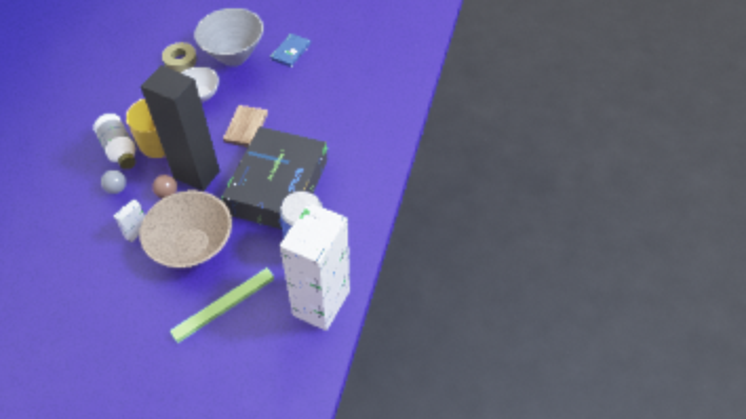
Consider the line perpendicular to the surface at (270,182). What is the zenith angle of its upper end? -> 0 degrees
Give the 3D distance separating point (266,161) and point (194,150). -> 0.126 metres
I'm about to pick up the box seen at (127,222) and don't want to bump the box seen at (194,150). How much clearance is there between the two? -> 0.103 metres
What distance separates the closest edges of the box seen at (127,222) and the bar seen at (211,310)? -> 0.195 metres
